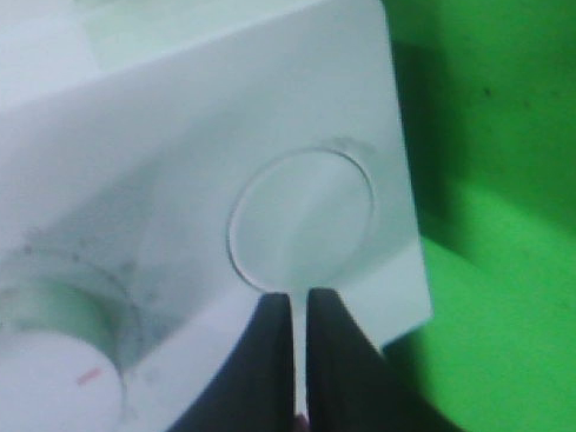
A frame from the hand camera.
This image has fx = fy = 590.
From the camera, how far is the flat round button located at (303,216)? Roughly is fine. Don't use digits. twelve centimetres
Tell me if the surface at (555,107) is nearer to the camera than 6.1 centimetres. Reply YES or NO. NO
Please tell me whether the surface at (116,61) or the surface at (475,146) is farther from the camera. the surface at (475,146)
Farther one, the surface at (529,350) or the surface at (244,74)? the surface at (529,350)
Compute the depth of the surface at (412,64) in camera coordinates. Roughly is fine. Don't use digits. fourteen centimetres
